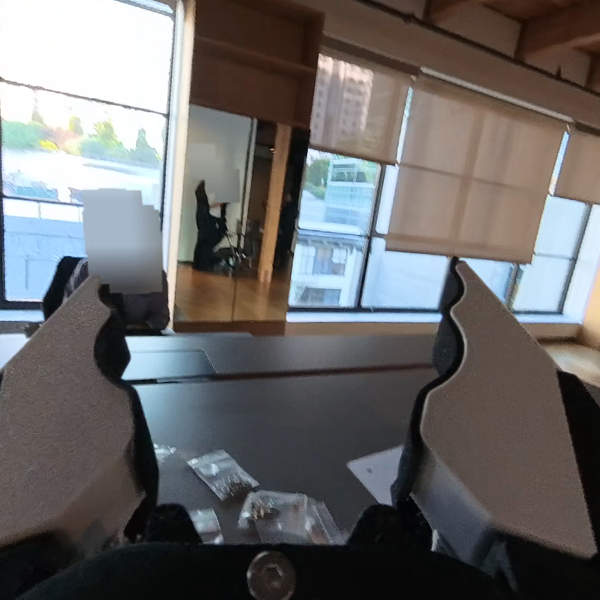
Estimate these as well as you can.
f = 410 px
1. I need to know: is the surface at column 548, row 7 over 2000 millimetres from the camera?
Yes.
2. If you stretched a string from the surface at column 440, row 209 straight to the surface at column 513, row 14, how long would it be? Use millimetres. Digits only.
1903
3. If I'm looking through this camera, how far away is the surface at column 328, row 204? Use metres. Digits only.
4.125
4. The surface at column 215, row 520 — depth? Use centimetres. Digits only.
33.0
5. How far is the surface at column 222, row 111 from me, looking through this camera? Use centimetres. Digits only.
293.9
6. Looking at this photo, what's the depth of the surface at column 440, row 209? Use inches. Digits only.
178.2
